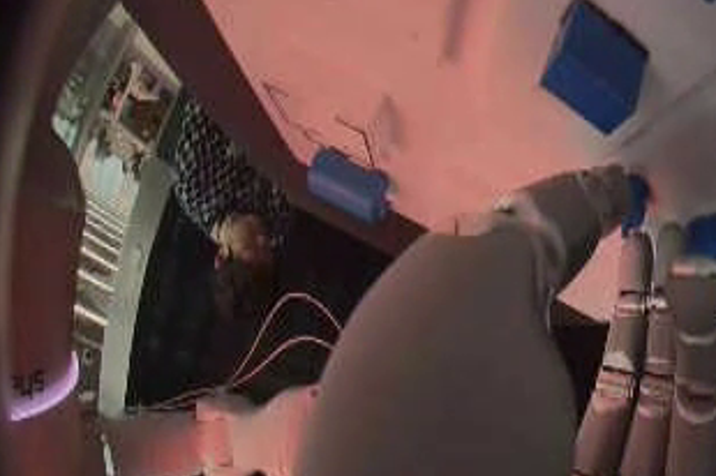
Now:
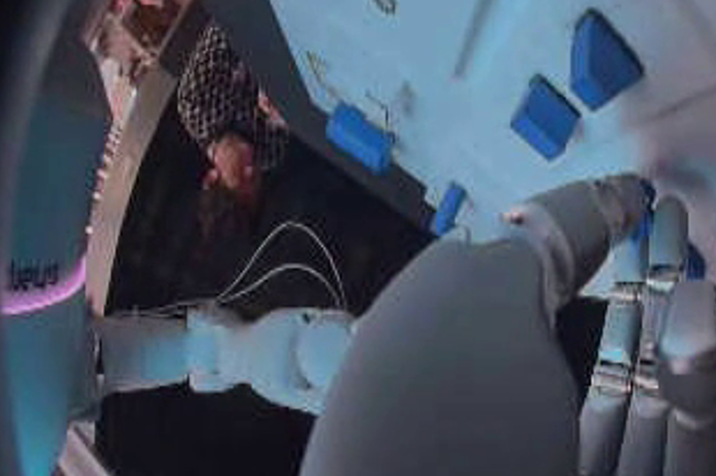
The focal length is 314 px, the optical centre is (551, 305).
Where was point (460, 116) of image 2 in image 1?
[460, 121]
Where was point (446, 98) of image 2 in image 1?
[439, 98]
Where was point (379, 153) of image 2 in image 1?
[371, 200]
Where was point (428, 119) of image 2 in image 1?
[420, 138]
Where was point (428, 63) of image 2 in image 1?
[408, 48]
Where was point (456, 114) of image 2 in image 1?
[454, 119]
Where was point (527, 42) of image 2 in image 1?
out of view
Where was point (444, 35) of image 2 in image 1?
out of view
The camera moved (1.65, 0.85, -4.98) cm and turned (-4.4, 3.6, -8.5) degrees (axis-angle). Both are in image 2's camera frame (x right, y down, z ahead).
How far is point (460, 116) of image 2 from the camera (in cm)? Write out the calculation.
Same point in image 1: (460, 121)
Lens distortion: too large to triangulate
Depth ~ 17.0 cm
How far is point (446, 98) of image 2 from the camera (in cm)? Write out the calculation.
Same point in image 1: (439, 98)
Lens distortion: too large to triangulate
Depth ~ 15.9 cm
